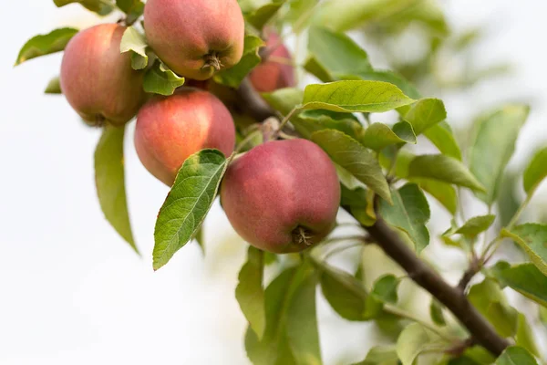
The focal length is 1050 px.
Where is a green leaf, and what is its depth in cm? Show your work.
Location: (113, 182)
Opposite edges: (106, 126), (137, 253)
Size in the image = √((137 - 106)² + (253 - 126)²) = 131 px
Physical size ≈ 8.3 cm
Distance from the camera = focal length × physical size / size in the image = 1050 × 8.3 / 131 = 66.5 cm
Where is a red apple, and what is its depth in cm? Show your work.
Location: (282, 195)
Opposite edges: (222, 206), (339, 184)
Size in the image = √((339 - 222)² + (206 - 184)²) = 119 px
Physical size ≈ 6.5 cm
Distance from the camera = focal length × physical size / size in the image = 1050 × 6.5 / 119 = 57.4 cm
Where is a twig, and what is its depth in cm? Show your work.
Location: (410, 260)
Opposite edges: (238, 90), (500, 350)
Size in the image = √((500 - 238)² + (350 - 90)²) = 369 px
Physical size ≈ 22.9 cm
Distance from the camera = focal length × physical size / size in the image = 1050 × 22.9 / 369 = 65.2 cm
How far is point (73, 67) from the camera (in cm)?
59.6
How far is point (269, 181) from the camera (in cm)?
57.3
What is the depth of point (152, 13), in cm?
58.1
